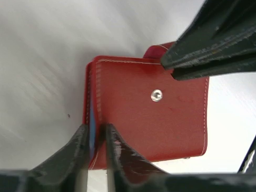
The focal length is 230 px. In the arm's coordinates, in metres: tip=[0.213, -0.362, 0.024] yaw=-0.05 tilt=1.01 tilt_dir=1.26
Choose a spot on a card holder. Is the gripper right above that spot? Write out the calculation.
Card holder: pixel (147, 116)
Where the gripper would land: (96, 129)
Offset right in the picture ≈ 0.038 m
Offset up in the picture ≈ 0.008 m
Picture right, in the arm's axes = (cos(yaw), sin(yaw)) = (cos(-0.05), sin(-0.05)) = (0.999, -0.050)
Picture up, in the arm's axes = (-sin(yaw), cos(yaw)) = (0.050, 0.999)
Move = offset right * picture right + offset up * picture up = 0.038 * (0.999, -0.050) + 0.008 * (0.050, 0.999) = (0.038, 0.006) m
Goal = tip + move = (0.213, -0.362) + (0.038, 0.006) = (0.251, -0.356) m
Length of the move = sqrt(0.038^2 + 0.006^2) = 0.038 m
Lined up (within 0.02 m)? 0.038 >= 0.02, so no
